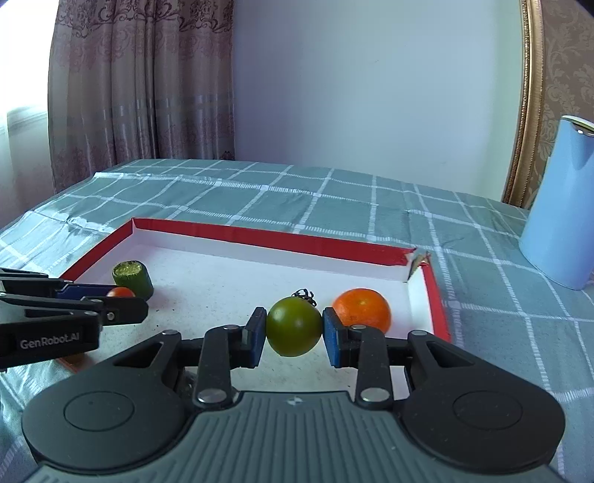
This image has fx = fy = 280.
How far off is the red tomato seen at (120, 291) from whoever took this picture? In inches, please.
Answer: 6.7 inches
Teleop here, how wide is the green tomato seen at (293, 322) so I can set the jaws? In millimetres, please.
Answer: 28 millimetres
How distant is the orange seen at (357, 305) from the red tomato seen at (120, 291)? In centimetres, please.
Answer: 16.9 centimetres
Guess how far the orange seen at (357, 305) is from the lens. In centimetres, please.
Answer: 18.6 centimetres
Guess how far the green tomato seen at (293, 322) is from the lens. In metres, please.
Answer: 0.124 metres
